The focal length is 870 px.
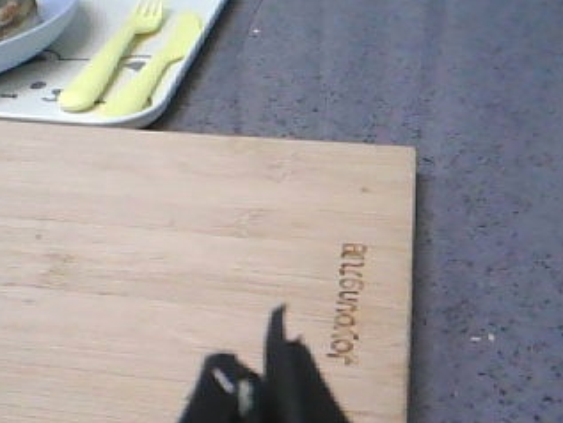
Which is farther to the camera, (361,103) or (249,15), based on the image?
(249,15)

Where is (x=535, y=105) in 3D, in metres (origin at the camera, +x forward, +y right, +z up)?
(0.502, 0.143, 0.060)

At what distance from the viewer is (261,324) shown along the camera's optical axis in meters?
0.33

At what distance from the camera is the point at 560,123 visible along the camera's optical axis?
1.594 ft

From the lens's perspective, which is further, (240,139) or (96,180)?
(240,139)

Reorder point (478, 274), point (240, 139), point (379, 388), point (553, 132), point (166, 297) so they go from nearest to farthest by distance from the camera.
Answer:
point (379, 388), point (166, 297), point (478, 274), point (240, 139), point (553, 132)

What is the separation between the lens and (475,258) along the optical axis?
384 millimetres

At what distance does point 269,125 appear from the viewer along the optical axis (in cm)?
48.3

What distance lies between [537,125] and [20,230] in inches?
11.03

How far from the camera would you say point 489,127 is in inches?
18.97

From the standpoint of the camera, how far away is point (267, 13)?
0.62 m

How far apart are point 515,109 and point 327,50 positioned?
13.1 cm

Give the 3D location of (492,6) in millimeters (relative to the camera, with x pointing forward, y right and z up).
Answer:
(630, 151, 147)

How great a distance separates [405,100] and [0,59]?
23.7 centimetres

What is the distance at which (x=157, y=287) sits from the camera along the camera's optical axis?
1.129ft

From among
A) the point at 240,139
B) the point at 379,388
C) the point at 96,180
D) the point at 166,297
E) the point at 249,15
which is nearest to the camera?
the point at 379,388

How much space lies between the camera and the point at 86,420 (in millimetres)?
289

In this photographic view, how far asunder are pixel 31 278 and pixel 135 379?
75 mm

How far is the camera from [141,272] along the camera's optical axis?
352 mm

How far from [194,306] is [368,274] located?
2.76 inches

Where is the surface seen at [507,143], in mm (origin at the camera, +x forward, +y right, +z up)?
(467, 119, 36)

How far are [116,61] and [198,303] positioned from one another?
9.44 inches

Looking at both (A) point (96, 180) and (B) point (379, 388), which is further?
(A) point (96, 180)
